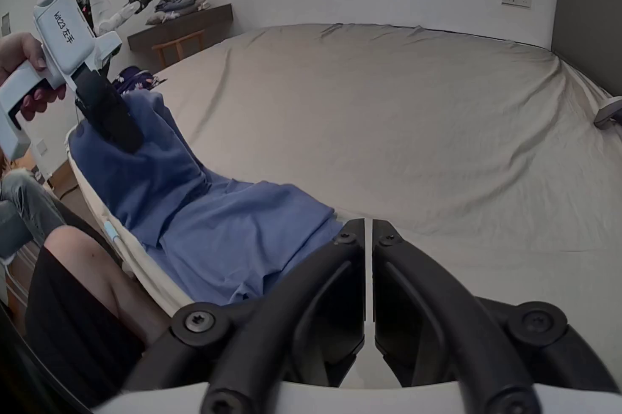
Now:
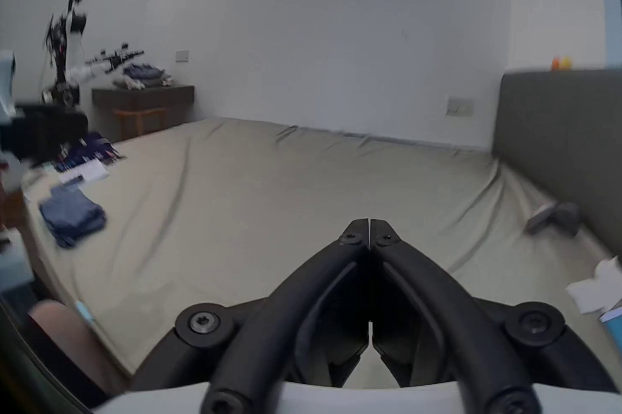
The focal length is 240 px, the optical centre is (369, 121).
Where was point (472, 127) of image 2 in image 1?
[530, 19]
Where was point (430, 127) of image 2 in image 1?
[485, 17]
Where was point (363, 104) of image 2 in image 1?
out of view
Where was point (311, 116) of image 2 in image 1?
[356, 11]
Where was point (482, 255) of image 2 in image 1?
[552, 141]
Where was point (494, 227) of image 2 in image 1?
[561, 115]
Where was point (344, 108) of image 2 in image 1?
out of view
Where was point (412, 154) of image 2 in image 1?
[467, 43]
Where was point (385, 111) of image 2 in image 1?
[435, 1]
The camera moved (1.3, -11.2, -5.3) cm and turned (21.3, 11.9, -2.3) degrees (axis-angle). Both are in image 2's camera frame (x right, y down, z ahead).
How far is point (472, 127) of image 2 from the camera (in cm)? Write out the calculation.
In image 1: (530, 19)
Lens distortion: too large to triangulate
Depth ≈ 143.8 cm
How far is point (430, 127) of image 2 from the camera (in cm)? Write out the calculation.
In image 1: (485, 17)
Lens distortion: too large to triangulate
Depth ≈ 147.0 cm
